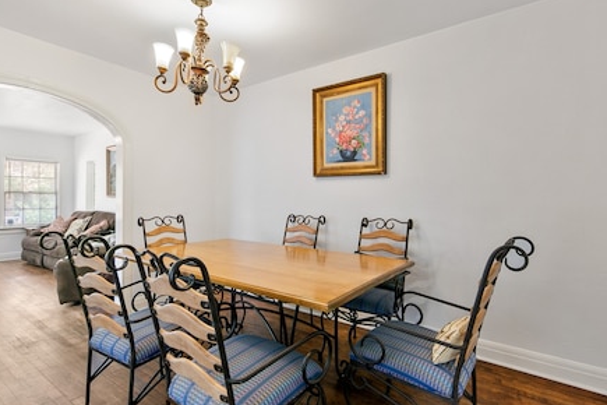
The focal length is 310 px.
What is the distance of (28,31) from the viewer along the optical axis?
2379mm

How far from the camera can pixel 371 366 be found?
1480 mm

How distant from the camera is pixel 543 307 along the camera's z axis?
84.6 inches

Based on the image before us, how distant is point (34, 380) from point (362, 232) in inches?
100

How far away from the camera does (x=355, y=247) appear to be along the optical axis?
116 inches

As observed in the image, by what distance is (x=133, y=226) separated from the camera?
10.4ft

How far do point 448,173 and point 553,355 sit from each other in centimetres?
135

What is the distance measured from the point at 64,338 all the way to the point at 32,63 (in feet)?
7.49

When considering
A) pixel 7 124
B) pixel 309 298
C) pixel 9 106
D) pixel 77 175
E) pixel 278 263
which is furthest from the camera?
pixel 77 175

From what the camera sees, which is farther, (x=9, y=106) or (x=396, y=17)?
(x=9, y=106)

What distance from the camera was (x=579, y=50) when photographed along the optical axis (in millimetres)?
1999

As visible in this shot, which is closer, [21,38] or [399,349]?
[399,349]

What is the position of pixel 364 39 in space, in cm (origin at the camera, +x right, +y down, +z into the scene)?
(51, -137, 261)

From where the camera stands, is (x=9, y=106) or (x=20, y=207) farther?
(x=20, y=207)

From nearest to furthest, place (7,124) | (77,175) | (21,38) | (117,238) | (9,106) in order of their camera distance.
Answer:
(21,38) < (117,238) < (9,106) < (7,124) < (77,175)

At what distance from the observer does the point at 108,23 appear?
228cm

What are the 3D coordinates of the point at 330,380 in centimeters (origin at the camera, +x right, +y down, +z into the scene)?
(17, 114, 208)

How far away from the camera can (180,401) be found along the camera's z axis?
1.21m

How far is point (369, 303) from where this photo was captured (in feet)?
7.15

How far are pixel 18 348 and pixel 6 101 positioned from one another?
3.51 metres

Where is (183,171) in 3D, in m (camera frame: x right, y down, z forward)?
(-1.43, -0.38, 3.67)

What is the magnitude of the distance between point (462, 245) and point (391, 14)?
1.78 meters

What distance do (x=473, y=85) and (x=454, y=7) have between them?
56 centimetres
